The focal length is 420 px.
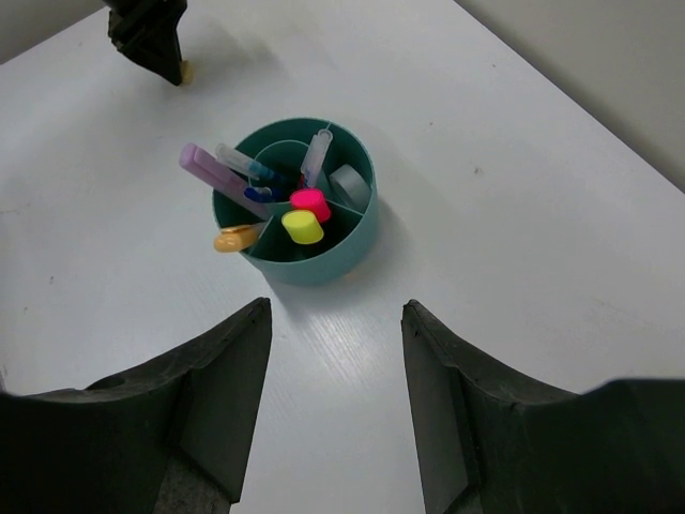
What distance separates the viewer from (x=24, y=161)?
0.55 m

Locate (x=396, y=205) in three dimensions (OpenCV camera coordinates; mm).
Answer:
(49, -53, 459)

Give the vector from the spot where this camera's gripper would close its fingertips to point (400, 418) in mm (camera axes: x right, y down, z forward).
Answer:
(50, 130, 232)

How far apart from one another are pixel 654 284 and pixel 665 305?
0.070ft

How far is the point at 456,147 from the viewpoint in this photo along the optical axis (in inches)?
18.72

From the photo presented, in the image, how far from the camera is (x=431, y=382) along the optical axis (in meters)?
0.10

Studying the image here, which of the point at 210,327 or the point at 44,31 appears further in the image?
the point at 44,31

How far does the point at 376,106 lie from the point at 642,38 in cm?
27.0

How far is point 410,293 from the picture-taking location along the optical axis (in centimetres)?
42.2

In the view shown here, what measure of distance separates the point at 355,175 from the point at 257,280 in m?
0.16

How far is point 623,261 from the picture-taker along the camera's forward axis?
40.6 cm

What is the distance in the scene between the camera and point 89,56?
24.01 inches

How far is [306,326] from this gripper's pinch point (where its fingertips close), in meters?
0.28

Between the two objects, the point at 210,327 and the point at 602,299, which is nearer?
the point at 602,299

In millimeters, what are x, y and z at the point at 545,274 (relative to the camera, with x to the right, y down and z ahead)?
(190, 20, 411)

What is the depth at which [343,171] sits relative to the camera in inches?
15.46

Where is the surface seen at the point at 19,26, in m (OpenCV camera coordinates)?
(-0.509, -0.348, 0.639)

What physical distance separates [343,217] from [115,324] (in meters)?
0.28

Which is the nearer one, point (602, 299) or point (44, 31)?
point (602, 299)

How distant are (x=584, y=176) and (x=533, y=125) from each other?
0.08 meters

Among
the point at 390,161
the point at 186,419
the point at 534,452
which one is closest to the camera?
the point at 534,452

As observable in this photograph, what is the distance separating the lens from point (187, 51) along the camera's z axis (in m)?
0.59

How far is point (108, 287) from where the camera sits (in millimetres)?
468

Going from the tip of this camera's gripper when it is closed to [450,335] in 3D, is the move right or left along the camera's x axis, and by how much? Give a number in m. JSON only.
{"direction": "right", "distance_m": 0.031}

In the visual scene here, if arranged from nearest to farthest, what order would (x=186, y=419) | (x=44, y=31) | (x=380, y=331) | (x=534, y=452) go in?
(x=534, y=452), (x=186, y=419), (x=380, y=331), (x=44, y=31)

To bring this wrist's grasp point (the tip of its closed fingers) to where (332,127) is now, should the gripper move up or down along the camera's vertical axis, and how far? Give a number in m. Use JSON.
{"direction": "up", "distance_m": 0.137}

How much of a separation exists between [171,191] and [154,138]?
8.8cm
